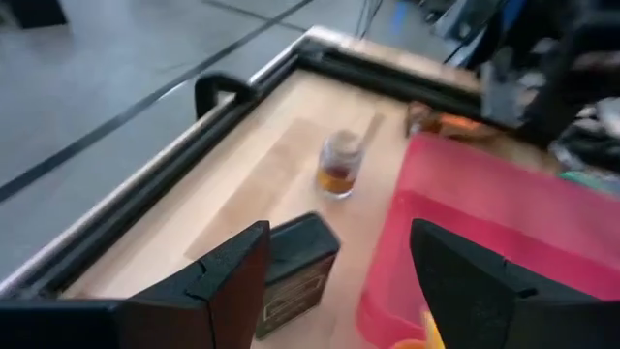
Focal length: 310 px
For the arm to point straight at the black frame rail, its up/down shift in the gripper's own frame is 83 millimeters down.
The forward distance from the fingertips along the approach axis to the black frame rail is 76 millimeters.
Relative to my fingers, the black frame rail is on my left.
